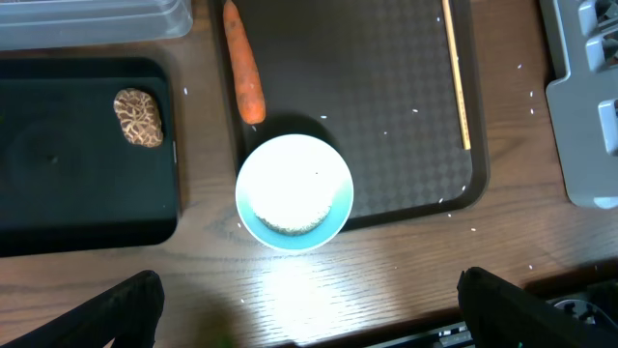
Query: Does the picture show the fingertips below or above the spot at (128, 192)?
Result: Below
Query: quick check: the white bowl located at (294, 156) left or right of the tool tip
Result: Left
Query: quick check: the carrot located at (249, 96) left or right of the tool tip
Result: Left
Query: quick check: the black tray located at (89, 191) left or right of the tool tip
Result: Left
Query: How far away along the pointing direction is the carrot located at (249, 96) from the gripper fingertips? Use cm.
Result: 26.0 cm
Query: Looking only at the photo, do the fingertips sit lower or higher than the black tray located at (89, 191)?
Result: Lower
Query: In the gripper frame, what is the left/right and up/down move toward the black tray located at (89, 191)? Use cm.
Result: Left 24.1 cm, then down 9.3 cm
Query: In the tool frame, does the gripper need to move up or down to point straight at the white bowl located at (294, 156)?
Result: Down
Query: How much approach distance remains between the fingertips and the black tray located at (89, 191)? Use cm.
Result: 22.3 cm
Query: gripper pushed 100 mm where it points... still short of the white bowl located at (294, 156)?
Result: Yes
